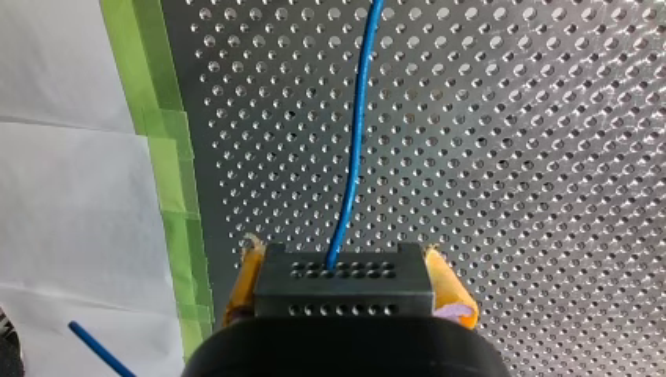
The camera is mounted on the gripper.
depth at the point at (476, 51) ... 35.4 centimeters
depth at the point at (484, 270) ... 46.4 centimeters
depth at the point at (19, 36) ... 39.5 centimeters
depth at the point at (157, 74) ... 39.6 centimeters
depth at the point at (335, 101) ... 38.9 centimeters
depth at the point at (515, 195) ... 41.5 centimeters
